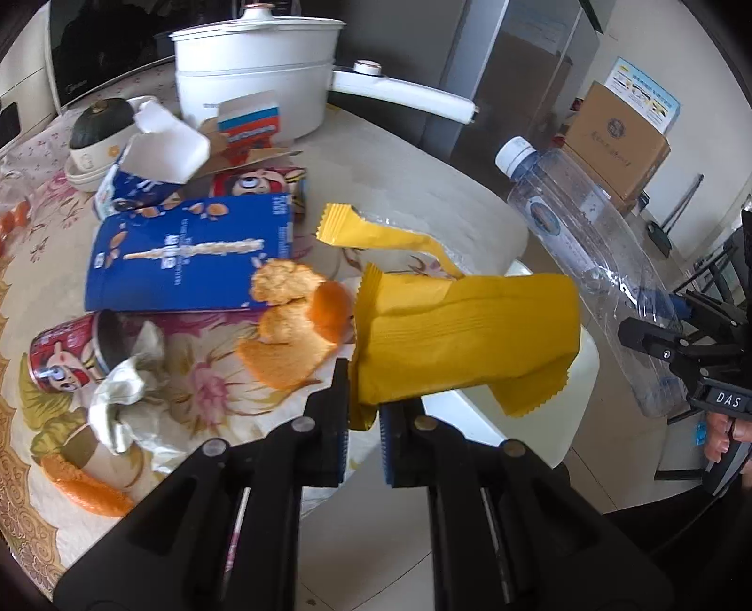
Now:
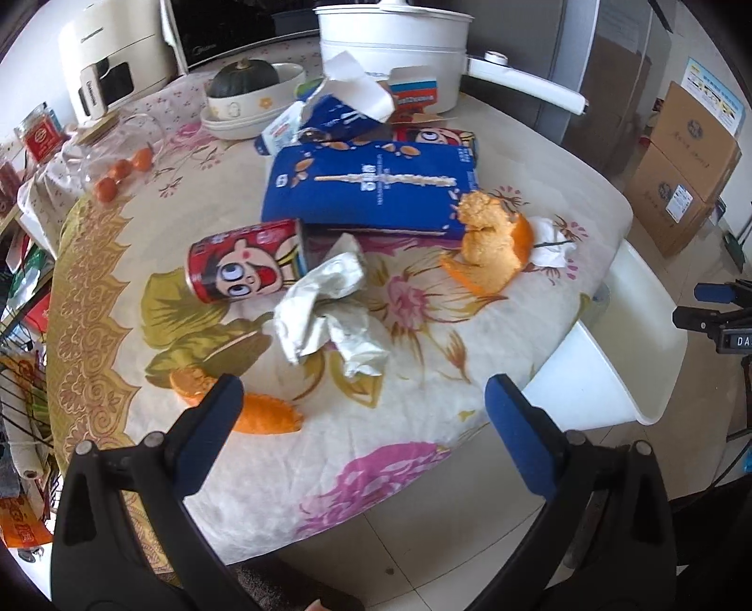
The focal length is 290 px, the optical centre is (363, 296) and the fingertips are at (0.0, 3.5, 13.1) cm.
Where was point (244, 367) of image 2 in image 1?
[88, 455]
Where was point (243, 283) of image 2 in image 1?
[68, 382]
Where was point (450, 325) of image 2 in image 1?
[250, 418]
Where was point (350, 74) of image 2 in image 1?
[163, 124]
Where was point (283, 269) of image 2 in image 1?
[90, 370]
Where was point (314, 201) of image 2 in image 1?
[123, 285]
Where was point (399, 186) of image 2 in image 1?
[198, 259]
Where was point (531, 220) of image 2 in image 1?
[349, 284]
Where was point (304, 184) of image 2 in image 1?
[116, 265]
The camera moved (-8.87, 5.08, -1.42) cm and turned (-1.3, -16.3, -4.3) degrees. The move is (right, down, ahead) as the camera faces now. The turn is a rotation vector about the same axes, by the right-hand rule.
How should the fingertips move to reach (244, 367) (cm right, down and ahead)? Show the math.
Match in image 1: (88, 455)
Lens distortion: too large to triangulate
Depth by eye: about 18.2 cm
Right of the camera: about -8.1 cm
Down from the camera: about 4.9 cm
Offset = (right, down, depth) - fingertips = (-8.1, 4.9, 18.2) - (0.0, 3.5, 13.1) = (-8.1, 1.4, 5.1) cm
Would closing now pinch that exact spot? no
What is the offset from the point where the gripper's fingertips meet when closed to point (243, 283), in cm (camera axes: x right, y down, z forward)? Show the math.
Match in image 1: (68, 382)
Lens distortion: too large to triangulate
Depth by eye: about 18.0 cm
Right of the camera: about -7.9 cm
Down from the camera: about -0.9 cm
Offset = (right, down, depth) - fingertips = (-7.9, -0.9, 18.0) - (0.0, 3.5, 13.1) = (-7.9, -4.4, 4.9) cm
Would closing now pinch that exact spot? no
